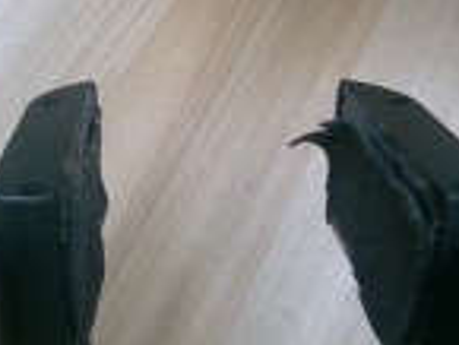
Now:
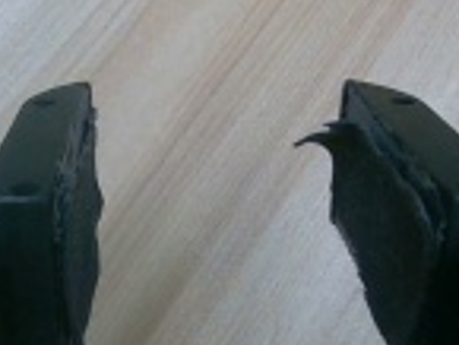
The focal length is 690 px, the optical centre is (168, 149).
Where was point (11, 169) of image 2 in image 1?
on the gripper
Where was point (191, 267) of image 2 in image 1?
out of view
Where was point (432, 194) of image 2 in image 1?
on the gripper
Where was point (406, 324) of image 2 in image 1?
on the gripper
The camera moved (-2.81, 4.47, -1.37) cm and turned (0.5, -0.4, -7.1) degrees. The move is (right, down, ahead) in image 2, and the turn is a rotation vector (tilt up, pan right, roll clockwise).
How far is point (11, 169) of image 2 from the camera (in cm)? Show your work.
In image 1: it moves with the camera, so can't triangulate
Estimated depth ≈ 8.3 cm
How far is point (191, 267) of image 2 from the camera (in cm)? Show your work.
In image 1: out of view, so can't triangulate
Estimated depth ≈ 15.3 cm
